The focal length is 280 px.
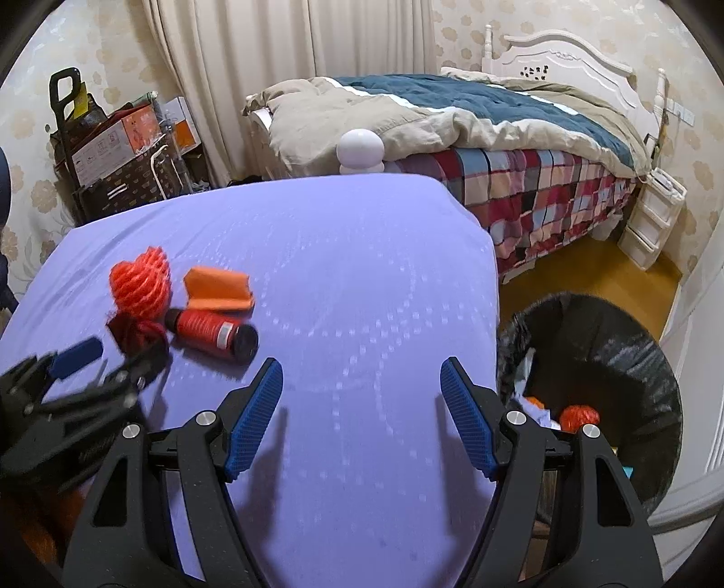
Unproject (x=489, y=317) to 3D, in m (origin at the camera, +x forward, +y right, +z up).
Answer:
(0.165, 0.081, -0.016)

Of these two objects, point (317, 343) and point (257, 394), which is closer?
point (257, 394)

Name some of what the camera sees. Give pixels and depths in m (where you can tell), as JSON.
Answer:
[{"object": "black-lined trash bin", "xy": [634, 362]}, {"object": "orange net ball", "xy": [140, 290]}, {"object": "purple desk", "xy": [362, 272], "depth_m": 0.190}]

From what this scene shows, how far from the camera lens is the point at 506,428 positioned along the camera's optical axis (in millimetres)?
68

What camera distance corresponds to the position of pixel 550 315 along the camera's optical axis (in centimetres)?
25.8

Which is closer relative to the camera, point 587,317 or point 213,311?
point 213,311

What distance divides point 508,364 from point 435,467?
14.3cm

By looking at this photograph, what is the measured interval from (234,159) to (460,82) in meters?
1.539

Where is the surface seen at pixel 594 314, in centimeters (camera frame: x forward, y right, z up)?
(24.8, 27.9, -2.6)

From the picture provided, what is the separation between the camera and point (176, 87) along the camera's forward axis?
3.611ft

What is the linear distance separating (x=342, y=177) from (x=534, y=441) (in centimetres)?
30.5

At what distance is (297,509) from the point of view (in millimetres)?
93

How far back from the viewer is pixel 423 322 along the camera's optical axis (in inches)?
6.19

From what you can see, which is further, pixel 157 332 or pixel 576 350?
pixel 576 350

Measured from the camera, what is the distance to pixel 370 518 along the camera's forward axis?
0.089 metres

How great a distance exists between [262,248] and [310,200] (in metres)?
0.080

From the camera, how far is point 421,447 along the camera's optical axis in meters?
0.110

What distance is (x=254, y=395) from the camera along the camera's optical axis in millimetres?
86
